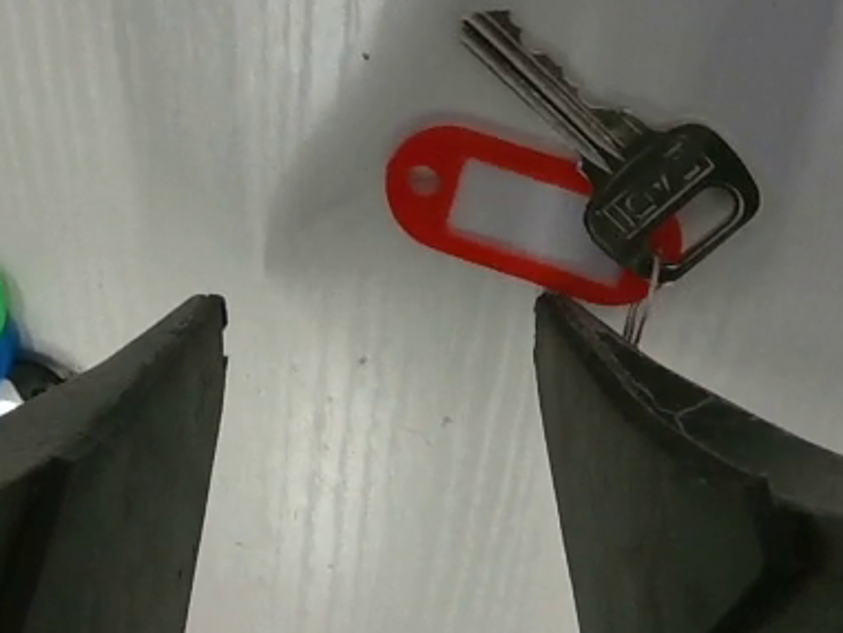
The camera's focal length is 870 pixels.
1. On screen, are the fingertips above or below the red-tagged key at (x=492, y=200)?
Below
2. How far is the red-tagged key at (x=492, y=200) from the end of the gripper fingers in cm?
Around 2.7 cm
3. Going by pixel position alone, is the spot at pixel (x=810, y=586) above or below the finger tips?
Below
